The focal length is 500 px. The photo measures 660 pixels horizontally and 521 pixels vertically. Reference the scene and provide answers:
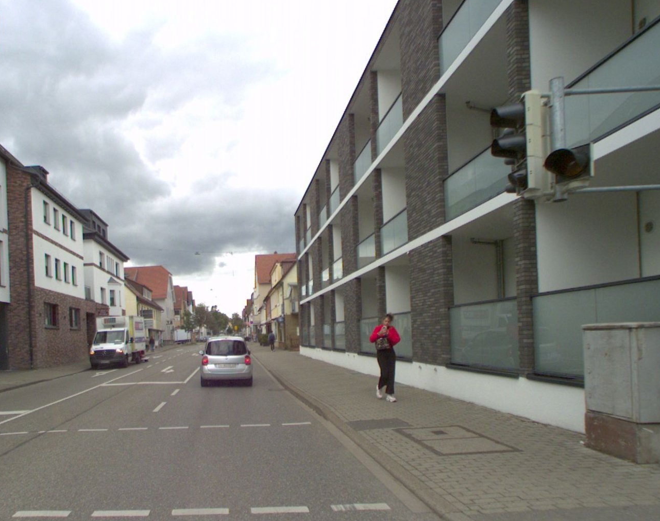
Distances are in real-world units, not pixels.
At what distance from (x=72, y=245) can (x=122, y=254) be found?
14.6 metres

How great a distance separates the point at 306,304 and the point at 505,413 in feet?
82.7

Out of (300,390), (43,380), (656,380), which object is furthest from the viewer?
(43,380)

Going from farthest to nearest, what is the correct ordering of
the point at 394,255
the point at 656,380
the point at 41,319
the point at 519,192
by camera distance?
the point at 41,319
the point at 394,255
the point at 656,380
the point at 519,192

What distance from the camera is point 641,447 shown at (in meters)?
5.59

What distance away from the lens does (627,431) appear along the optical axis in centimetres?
571

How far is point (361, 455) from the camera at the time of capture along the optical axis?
599 centimetres

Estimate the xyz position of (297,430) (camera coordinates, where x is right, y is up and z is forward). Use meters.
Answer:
(-0.51, -2.58, 7.53)

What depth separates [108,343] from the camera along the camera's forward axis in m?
25.1

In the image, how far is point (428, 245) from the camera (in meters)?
11.9

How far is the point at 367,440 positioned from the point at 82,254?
31569mm

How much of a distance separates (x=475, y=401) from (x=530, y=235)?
10.3 feet

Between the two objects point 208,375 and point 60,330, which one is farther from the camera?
point 60,330

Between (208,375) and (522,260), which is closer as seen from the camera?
(522,260)

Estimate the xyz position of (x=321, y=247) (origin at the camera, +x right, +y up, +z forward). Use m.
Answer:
(-0.65, 0.58, 26.32)

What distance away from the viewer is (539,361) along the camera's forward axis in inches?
317

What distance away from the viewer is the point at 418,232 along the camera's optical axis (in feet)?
41.2

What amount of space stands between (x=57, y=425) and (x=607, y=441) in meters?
7.99

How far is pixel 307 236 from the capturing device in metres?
31.0

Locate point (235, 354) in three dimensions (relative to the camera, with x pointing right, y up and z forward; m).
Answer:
(-2.87, -2.77, 14.66)

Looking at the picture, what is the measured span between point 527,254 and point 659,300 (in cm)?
246

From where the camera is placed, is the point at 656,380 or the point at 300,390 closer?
the point at 656,380

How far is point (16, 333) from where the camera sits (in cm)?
2272
